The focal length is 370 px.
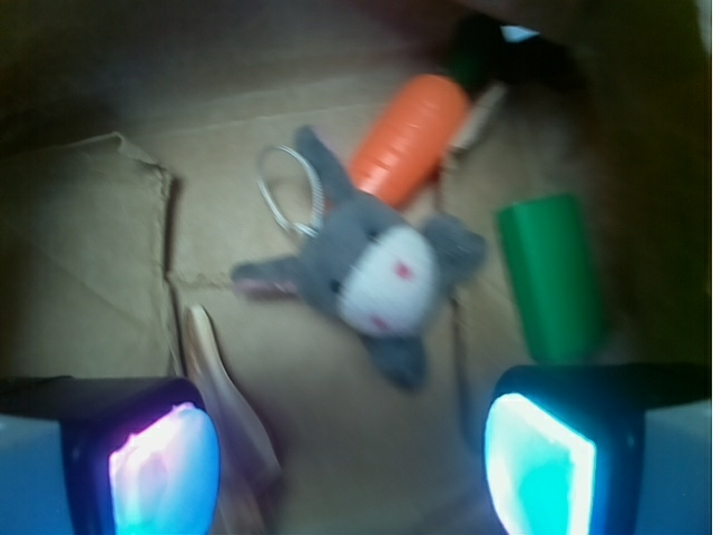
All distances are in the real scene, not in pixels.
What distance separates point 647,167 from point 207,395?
165 mm

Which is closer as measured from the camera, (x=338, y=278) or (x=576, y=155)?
(x=338, y=278)

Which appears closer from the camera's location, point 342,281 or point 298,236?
point 342,281

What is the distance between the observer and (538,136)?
0.146 metres

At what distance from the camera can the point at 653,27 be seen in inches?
2.85

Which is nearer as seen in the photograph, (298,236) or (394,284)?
(394,284)

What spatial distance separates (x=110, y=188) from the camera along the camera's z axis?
0.132m

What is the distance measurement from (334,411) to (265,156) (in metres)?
0.101

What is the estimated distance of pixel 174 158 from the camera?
0.452 feet

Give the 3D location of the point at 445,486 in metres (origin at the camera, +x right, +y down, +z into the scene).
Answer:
(0.041, 0.083, 0.139)

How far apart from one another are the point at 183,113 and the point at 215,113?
0.012 m

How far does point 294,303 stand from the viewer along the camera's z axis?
0.138m

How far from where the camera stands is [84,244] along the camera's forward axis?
0.430 ft

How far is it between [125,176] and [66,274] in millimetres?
42

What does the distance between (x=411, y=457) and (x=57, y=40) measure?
193mm

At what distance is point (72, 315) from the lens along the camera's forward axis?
13.0 cm

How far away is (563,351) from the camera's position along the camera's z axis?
0.133m

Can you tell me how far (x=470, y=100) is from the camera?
13.3cm

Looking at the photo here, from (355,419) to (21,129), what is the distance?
17.0 cm

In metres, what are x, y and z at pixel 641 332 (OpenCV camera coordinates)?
(0.114, 0.023, 0.130)

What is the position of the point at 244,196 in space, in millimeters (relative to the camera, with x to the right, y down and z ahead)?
(-36, -29, 139)
